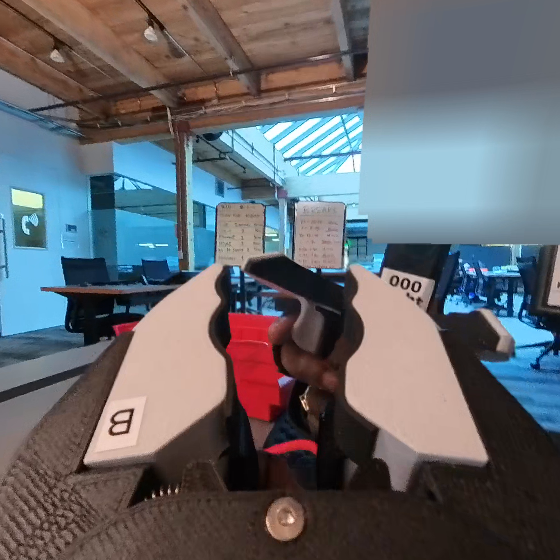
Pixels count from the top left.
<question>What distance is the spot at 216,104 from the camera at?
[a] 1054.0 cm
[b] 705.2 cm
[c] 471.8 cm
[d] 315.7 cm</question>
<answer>[c]</answer>
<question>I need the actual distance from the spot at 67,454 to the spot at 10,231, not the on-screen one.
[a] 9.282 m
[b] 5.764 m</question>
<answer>[b]</answer>
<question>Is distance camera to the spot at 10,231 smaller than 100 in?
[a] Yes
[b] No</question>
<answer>[b]</answer>
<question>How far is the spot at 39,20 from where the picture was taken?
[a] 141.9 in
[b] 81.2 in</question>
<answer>[a]</answer>
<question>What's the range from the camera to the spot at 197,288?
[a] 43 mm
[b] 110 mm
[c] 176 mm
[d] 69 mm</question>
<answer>[b]</answer>
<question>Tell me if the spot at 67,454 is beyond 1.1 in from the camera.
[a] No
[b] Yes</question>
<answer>[b]</answer>
